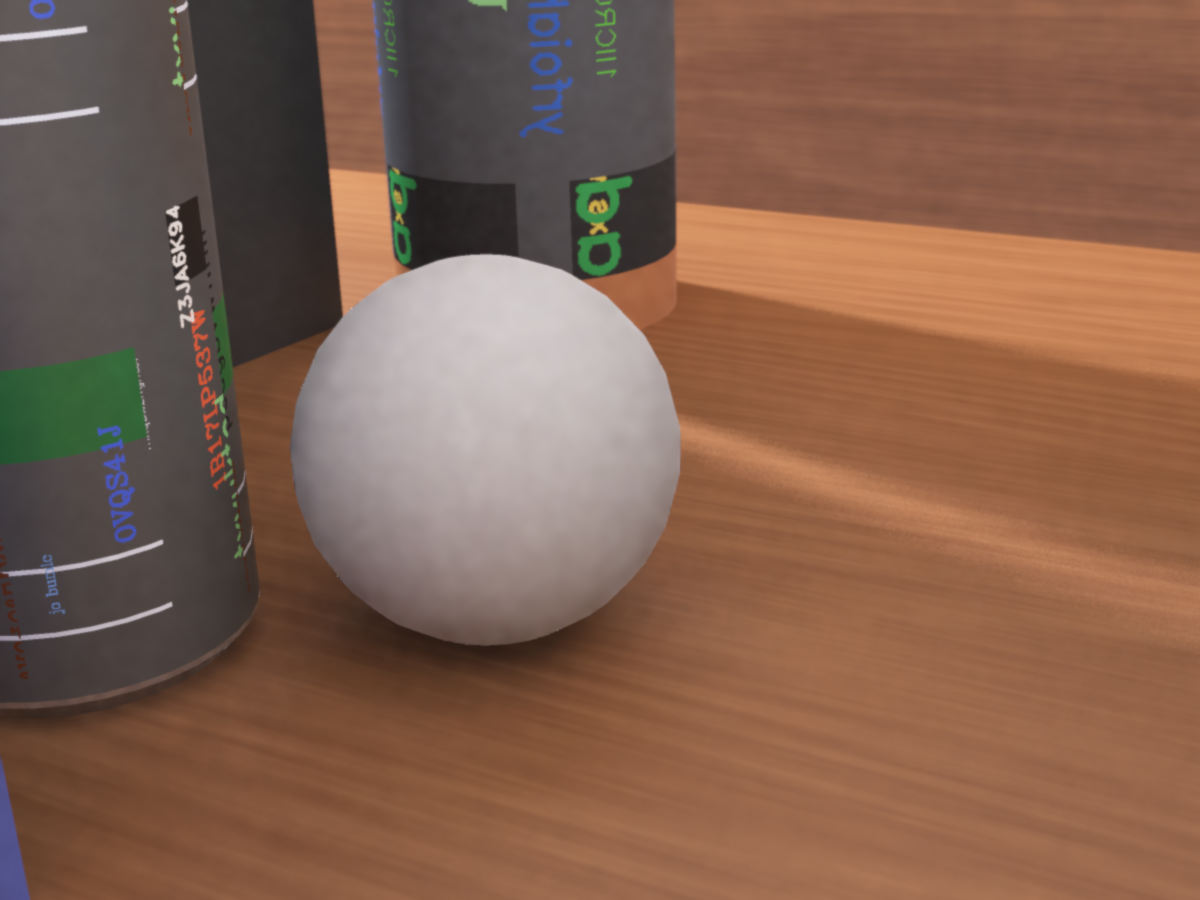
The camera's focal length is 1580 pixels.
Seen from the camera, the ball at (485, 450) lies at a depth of 0.204 meters.
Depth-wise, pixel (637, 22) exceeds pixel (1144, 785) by 0.148 meters.
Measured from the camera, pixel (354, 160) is 0.736 meters away.
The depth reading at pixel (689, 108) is 0.647 meters.
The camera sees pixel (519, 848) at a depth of 0.190 meters.
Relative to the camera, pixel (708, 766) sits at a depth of 0.205 meters.
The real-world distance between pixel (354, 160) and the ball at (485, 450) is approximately 0.558 meters.
